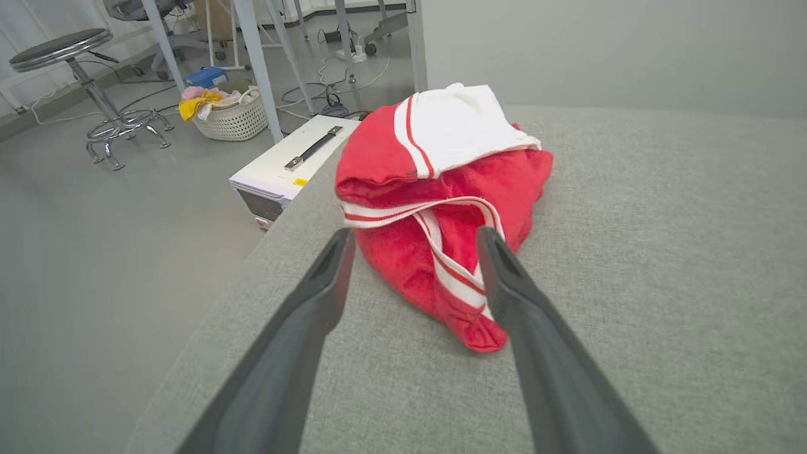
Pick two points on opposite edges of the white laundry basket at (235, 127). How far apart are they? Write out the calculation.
Real size ≈ 13.0 cm
Endpoints: (226, 107), (242, 140)
Size in the image = √((242 − 226)² + (140 − 107)²) = 37 px
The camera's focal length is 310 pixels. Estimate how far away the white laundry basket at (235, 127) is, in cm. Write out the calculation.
Depth = focal length × real size ÷ size in the image = 310 × 13.0 ÷ 37 = 108.9 cm
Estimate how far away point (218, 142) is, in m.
1.324
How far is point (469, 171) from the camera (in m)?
0.221
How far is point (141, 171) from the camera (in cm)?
126.5
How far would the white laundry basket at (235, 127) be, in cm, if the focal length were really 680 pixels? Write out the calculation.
Depth = focal length × real size ÷ size in the image = 680 × 13.0 ÷ 37 = 238.9 cm
